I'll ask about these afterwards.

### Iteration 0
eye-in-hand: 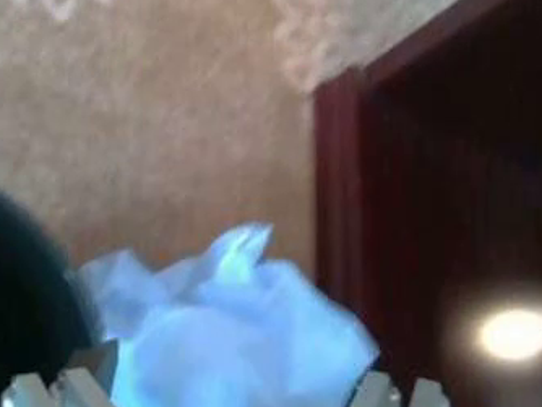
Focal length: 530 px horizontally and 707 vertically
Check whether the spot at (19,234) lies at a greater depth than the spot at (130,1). no

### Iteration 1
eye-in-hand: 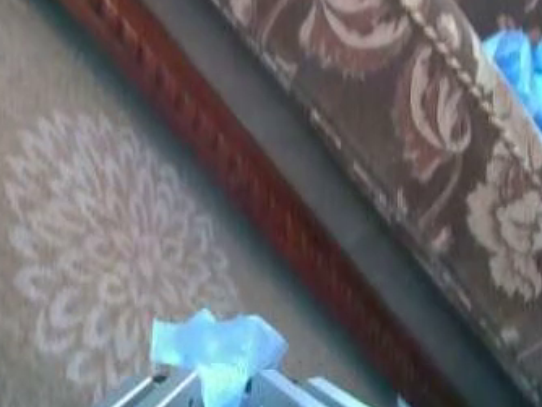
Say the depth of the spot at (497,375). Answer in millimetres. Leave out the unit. 1021
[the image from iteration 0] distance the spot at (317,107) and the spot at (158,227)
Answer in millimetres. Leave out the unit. 272
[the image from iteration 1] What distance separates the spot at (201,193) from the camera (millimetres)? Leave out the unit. 984

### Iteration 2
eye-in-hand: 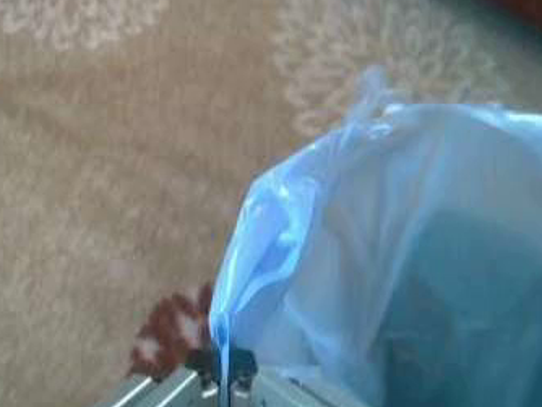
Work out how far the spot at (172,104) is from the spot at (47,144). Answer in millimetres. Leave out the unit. 175
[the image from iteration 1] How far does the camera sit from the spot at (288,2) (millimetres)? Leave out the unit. 685

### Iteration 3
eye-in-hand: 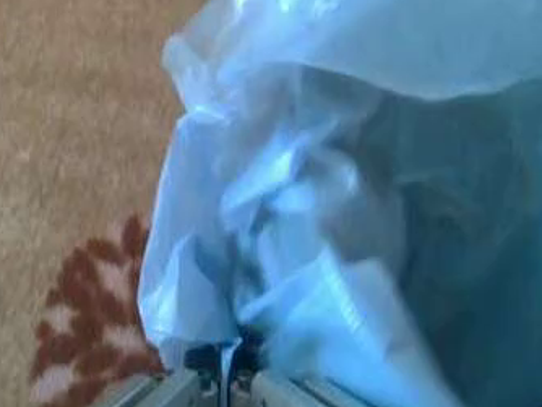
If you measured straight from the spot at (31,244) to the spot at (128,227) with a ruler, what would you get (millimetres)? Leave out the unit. 80
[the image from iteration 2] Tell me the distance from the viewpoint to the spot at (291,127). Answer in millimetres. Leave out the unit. 762
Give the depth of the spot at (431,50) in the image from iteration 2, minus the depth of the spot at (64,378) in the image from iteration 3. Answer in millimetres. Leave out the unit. 591
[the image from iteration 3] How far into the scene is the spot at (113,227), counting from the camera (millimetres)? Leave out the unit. 435
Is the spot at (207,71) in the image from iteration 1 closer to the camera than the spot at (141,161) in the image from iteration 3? no
